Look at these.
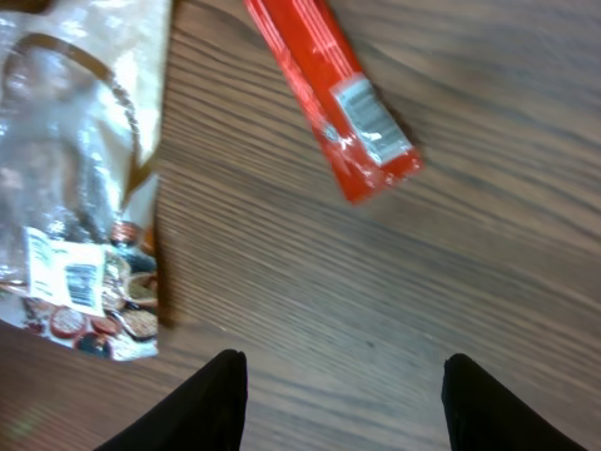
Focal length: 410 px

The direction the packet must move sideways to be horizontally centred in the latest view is right.
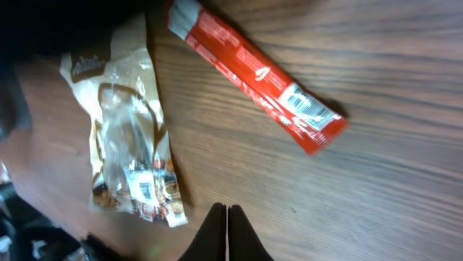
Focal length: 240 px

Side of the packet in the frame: left.
